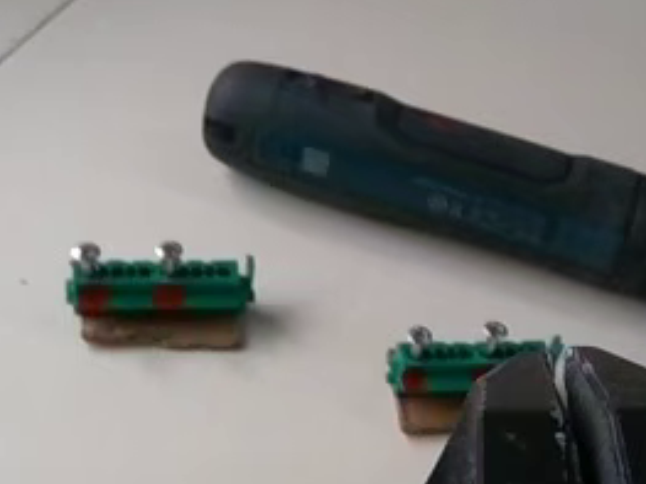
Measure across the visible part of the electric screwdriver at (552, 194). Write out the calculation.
Physical size ≈ 3.7 cm
Edge pixels: (531, 263), (565, 152)
Size in pixels = √((565 - 531)² + (263 - 152)²) = 116 px
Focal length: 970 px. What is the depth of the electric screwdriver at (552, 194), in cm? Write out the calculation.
Depth = focal length · physical size / size in pixels = 970 · 3.7 / 116 = 30.9 cm
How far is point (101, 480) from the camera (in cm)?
23.3
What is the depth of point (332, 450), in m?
0.256
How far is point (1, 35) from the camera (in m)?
0.347
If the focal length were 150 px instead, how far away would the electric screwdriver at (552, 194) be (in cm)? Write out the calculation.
Depth = focal length · physical size / size in pixels = 150 · 3.7 / 116 = 4.8 cm
